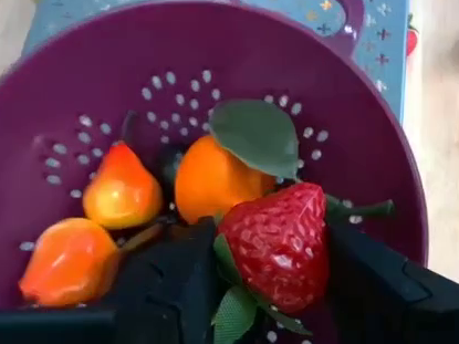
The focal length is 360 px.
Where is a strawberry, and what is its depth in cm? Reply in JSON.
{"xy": [275, 246], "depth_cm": 9.0}
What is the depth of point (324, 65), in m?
0.12
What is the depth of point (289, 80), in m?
0.13
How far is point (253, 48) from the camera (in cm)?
13.1
